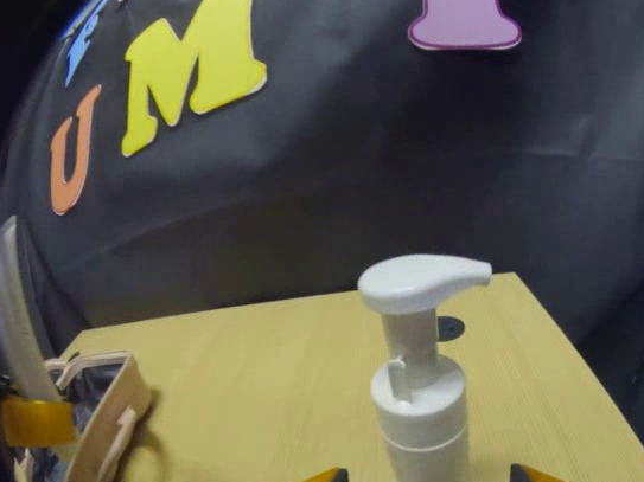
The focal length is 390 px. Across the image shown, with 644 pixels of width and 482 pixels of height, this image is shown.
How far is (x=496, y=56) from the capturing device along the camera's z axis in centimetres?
44.5

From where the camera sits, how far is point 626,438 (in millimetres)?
178

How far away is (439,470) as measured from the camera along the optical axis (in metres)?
0.136

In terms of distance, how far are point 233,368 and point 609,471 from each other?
43.1 centimetres

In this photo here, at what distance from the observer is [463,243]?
21.77 inches

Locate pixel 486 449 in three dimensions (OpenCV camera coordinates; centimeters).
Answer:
(12.0, 18.3, 22.6)

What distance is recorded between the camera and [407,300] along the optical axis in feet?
0.376

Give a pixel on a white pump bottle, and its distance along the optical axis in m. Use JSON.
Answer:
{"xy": [421, 431], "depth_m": 0.125}

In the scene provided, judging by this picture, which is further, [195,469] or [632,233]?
[632,233]

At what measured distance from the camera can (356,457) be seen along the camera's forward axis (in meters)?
0.257

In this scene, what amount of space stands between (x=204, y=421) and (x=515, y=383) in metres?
0.333

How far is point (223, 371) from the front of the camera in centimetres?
44.8

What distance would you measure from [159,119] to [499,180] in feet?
1.951

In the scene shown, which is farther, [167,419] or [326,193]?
[326,193]

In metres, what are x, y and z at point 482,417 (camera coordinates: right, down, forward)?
(0.131, 0.171, 0.263)

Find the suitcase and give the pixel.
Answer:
(101,455)

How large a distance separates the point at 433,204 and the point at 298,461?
1.416ft

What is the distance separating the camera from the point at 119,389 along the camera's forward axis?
1.165ft

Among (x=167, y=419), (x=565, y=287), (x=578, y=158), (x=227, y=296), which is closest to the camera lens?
(x=167, y=419)

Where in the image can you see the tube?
(12,313)

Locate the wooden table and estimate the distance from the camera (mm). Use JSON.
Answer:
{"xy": [261, 396], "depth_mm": 377}
